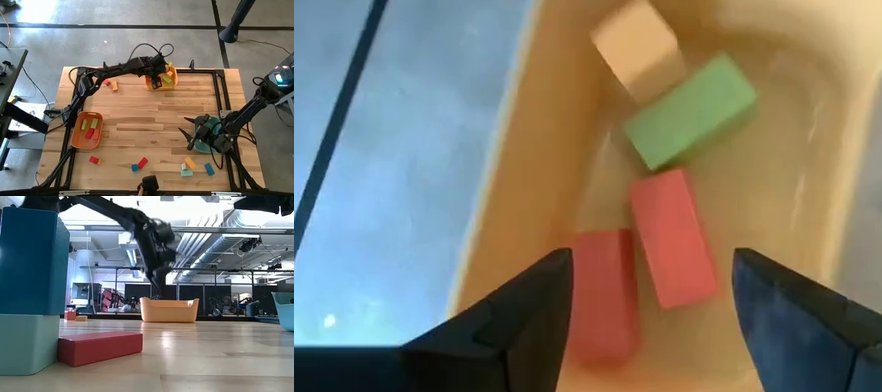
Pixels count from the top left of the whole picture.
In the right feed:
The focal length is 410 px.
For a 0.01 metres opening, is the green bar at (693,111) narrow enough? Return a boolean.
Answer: false
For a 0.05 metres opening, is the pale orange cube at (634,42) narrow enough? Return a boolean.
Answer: true
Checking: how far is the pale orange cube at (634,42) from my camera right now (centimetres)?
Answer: about 16.9 centimetres
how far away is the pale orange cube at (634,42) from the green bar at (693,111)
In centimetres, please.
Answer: about 4.2 centimetres
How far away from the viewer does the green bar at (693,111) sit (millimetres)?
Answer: about 187 millimetres
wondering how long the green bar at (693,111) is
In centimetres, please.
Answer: about 5.9 centimetres
